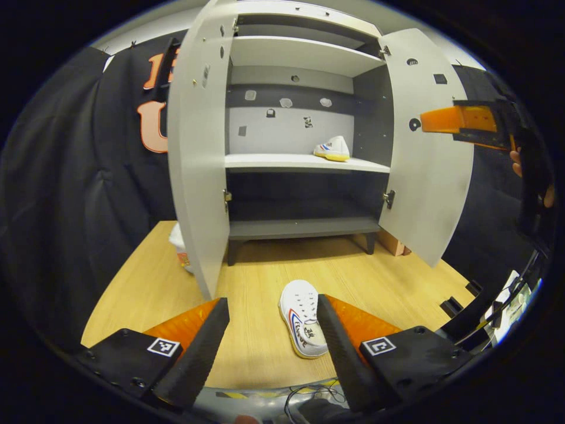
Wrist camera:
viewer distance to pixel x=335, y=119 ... 65.2 cm
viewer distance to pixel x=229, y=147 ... 63.2 cm
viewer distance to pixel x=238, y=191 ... 69.9 cm
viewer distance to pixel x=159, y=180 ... 71.3 cm
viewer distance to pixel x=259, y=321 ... 33.1 cm
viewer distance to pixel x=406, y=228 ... 43.4 cm
